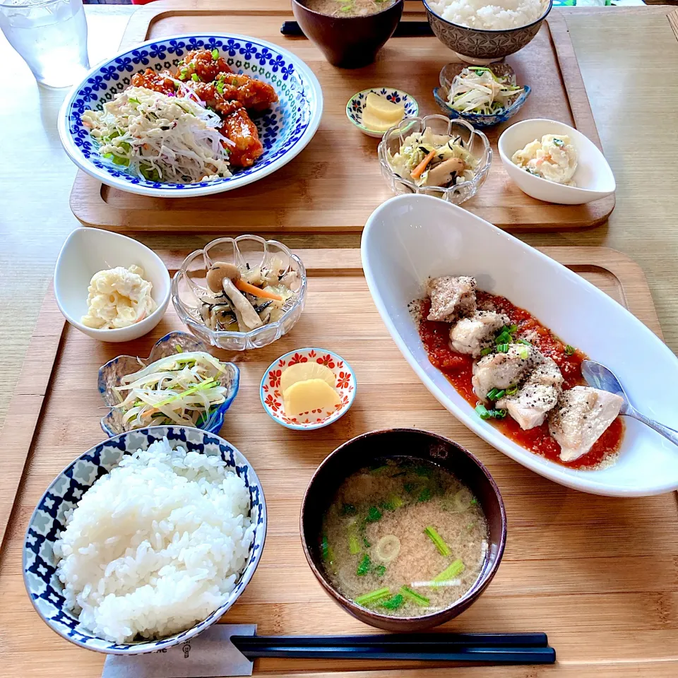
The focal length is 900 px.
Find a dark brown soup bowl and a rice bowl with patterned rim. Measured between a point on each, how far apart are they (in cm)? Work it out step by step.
Dark brown soup bowl: pixel (402, 448), depth ≈ 50.3 cm
Rice bowl with patterned rim: pixel (144, 540), depth ≈ 47.1 cm
Difference across the image ≈ 14.4 cm
Depth difference = 50.3 - 47.1 = 3.2 cm
Straight-line distance = √(difference across the image² + depth difference²) = √(14.4² + 3.2²) = 14.8 cm
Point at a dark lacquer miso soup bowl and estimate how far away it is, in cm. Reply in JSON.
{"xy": [403, 527], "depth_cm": 49.1}
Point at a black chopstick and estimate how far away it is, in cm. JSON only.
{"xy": [400, 647], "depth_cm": 46.7}
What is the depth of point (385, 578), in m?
0.473
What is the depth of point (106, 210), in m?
0.692
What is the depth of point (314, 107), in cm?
72.3
